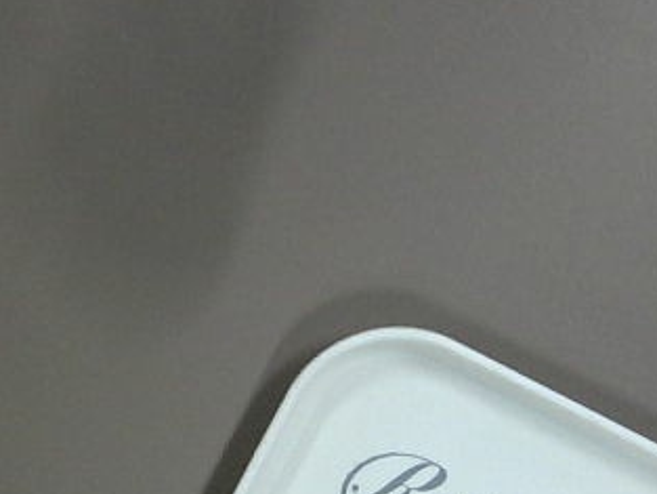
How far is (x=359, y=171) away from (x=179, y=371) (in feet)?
0.26

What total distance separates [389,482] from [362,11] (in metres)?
0.14

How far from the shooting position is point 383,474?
291 mm

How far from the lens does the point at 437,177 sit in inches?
11.45

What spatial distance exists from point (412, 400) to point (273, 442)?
0.04m

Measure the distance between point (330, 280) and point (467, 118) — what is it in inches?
2.39

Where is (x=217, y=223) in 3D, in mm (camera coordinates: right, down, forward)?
(-33, -7, 285)

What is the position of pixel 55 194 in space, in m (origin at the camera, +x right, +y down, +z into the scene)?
(-0.079, -0.015, 0.280)

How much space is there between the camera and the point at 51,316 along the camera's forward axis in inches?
11.09

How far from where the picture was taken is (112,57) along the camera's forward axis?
11.03 inches

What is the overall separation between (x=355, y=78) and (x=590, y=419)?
118mm

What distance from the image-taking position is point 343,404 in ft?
0.95

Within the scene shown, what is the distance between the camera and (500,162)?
0.959ft

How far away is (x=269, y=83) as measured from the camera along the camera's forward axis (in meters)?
0.28

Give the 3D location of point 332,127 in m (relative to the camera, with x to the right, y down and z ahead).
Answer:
(0.001, -0.034, 0.287)

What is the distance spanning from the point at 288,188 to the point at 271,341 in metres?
0.04

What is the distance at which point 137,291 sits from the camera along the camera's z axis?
284 mm

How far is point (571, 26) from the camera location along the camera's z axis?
29.2 centimetres
